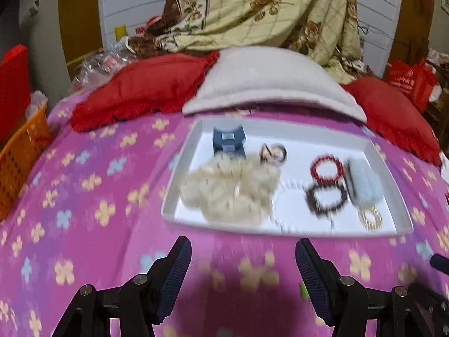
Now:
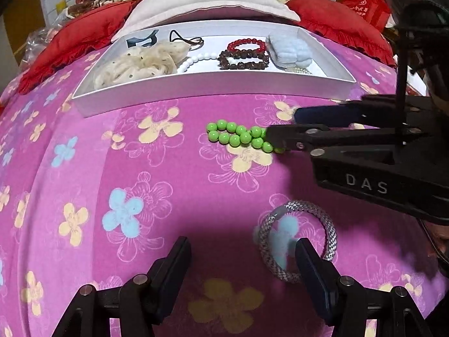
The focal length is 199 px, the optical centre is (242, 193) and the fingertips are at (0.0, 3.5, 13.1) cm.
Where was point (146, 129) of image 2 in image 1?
[246, 275]
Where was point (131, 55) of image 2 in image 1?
[222, 170]
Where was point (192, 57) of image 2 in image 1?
[281, 182]
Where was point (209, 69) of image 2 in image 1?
[300, 212]
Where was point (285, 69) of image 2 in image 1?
[360, 209]
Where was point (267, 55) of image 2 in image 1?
[345, 187]
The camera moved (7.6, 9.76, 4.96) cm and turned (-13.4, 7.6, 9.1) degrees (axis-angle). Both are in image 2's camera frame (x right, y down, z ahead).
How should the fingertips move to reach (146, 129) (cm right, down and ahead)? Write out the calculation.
Same point in image 1: (246, 275)
Lens distortion: too large to triangulate
Depth ≈ 16.4 cm
Right of the camera ≈ -9.0 cm
Down from the camera ≈ -6.0 cm
From the fingertips = (right, down, depth) - fingertips = (-9.0, -6.0, 16.4) - (0.0, 3.5, 13.1) = (-9.0, -9.5, 3.3) cm
Between the fingers? no
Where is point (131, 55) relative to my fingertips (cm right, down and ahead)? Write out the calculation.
Same point in image 1: (222, 170)
Lens distortion: too large to triangulate
Depth ≈ 17.9 cm
Right of the camera ≈ -14.1 cm
Down from the camera ≈ -17.7 cm
From the fingertips = (right, down, depth) - fingertips = (-14.1, -17.7, 17.9) - (0.0, 3.5, 13.1) = (-14.1, -21.2, 4.8) cm
Between the fingers? no
